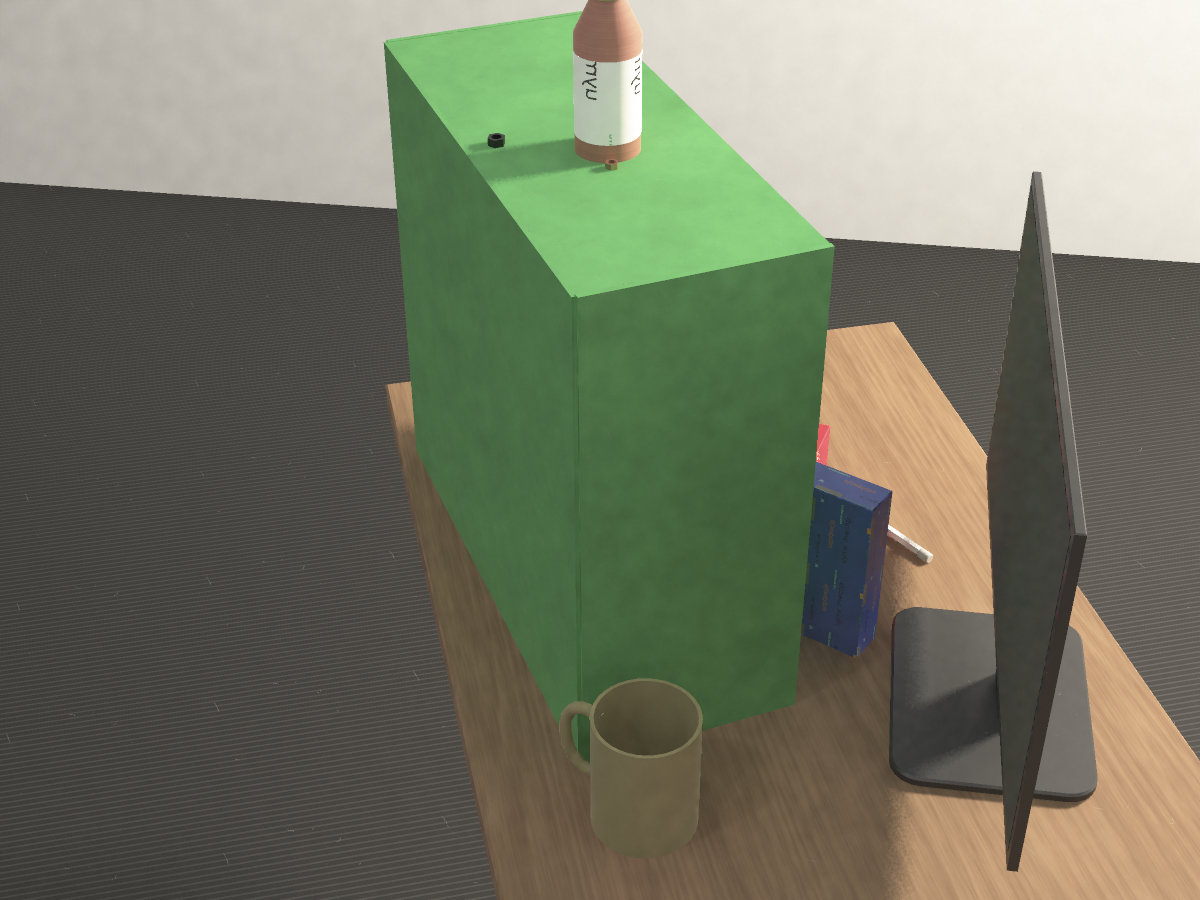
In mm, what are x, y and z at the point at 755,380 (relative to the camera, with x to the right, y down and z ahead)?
(116, -52, 1278)

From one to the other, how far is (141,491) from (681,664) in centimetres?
204.7

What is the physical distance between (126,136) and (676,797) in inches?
127.48

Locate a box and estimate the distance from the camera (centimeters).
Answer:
(845,560), 149.5 centimeters

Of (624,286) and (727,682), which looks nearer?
(624,286)

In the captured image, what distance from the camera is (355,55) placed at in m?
3.943

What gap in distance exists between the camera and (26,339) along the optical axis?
3680 mm

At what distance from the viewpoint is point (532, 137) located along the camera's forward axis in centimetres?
138.5

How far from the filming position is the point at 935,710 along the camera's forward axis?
4.853 ft

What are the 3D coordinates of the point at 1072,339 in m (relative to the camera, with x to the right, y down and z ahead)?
(1.008, -0.236, 3.667)

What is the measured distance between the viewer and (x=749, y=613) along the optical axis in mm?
1415

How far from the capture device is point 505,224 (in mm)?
1297

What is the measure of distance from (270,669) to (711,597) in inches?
63.13

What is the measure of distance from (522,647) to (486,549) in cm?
10.6

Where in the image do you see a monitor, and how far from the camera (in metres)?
[1026,591], 1.274 metres

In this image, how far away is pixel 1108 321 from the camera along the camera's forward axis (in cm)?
372.7

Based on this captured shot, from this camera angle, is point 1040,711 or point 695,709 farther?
point 695,709

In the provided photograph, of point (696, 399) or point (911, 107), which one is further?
point (911, 107)

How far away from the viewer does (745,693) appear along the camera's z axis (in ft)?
4.816
